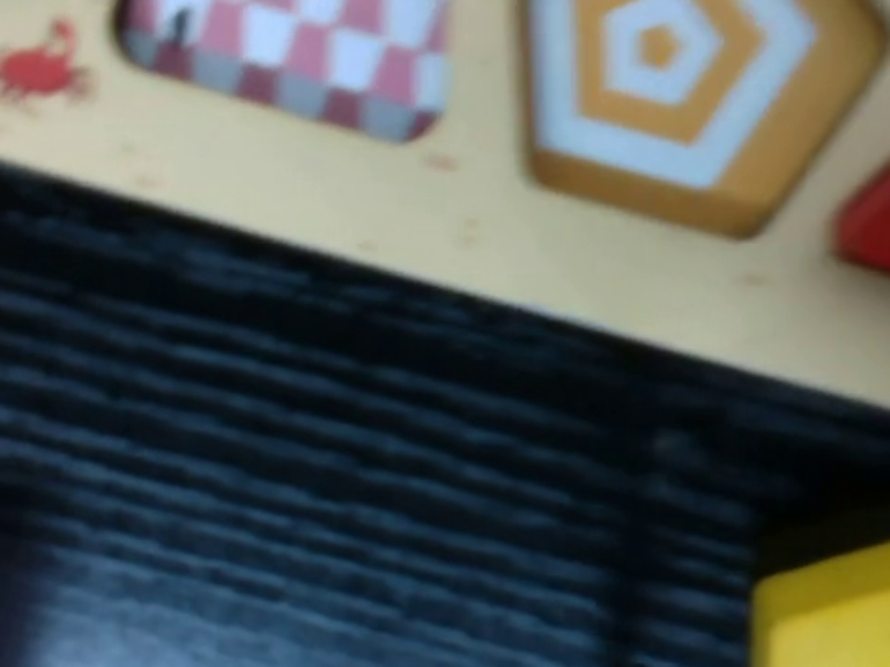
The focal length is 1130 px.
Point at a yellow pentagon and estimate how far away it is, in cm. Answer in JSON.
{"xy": [697, 133], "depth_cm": 9.3}
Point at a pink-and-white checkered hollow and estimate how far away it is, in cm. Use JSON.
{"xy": [343, 49], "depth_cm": 9.3}
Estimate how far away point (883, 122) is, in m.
0.088
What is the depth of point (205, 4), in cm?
9.4
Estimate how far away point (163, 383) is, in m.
0.110
